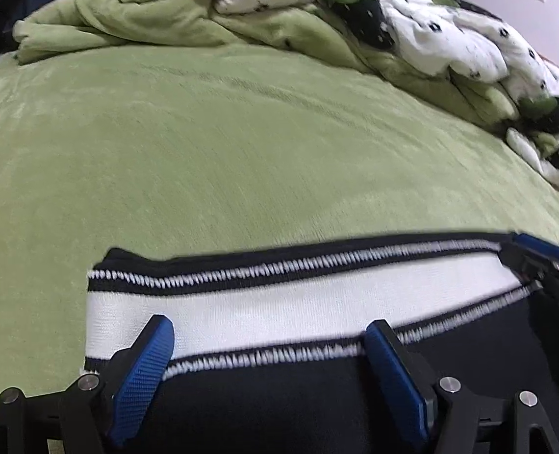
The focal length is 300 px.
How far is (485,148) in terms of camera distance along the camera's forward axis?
0.473 meters

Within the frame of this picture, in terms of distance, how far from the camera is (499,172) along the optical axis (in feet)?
1.353

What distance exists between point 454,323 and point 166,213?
0.179 meters

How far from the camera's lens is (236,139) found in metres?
0.256

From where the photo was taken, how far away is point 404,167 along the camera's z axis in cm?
29.8

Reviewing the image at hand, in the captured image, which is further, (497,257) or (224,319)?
(497,257)

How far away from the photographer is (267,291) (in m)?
0.131

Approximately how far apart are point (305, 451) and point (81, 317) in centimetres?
11.9

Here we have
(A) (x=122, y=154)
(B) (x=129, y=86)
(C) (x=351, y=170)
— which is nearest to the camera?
(A) (x=122, y=154)

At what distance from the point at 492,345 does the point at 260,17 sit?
0.589m

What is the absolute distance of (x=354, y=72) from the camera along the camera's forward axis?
1.757 feet

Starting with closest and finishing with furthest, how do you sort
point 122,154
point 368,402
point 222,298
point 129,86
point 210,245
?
point 368,402, point 222,298, point 210,245, point 122,154, point 129,86

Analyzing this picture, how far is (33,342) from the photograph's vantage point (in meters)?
0.102

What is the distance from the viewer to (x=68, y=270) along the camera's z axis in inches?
5.31

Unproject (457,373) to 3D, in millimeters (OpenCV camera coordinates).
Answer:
(88, 70, 116)

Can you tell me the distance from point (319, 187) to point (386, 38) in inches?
19.06

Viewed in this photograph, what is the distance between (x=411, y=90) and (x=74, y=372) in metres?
0.694

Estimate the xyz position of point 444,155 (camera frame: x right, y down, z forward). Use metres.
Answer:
(0.224, -0.099, 0.360)

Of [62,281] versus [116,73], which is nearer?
[62,281]

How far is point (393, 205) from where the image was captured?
24.3cm

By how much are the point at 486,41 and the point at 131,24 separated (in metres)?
0.709

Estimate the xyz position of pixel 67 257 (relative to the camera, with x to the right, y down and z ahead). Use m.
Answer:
(-0.120, 0.016, 0.140)

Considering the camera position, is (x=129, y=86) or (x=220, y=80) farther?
(x=220, y=80)
